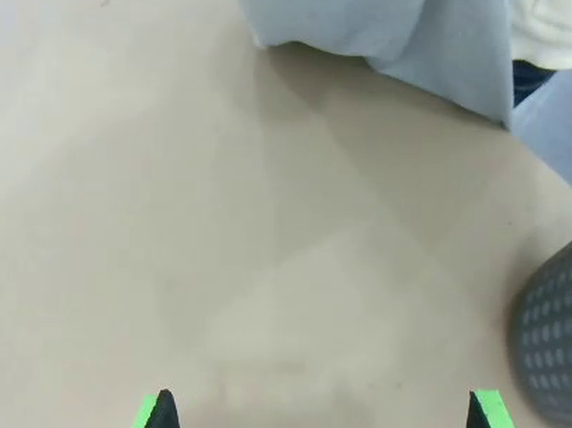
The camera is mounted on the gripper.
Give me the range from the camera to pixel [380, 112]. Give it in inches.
It's about 20.6 in away.

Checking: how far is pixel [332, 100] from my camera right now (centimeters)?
Roughly 52.5 cm from the viewpoint.

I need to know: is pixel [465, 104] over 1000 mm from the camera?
No

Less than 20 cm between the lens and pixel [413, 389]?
No

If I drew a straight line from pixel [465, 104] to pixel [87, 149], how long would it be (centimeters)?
Looks like 39.7 cm.

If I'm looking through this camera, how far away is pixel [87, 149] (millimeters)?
Depth: 487 mm.

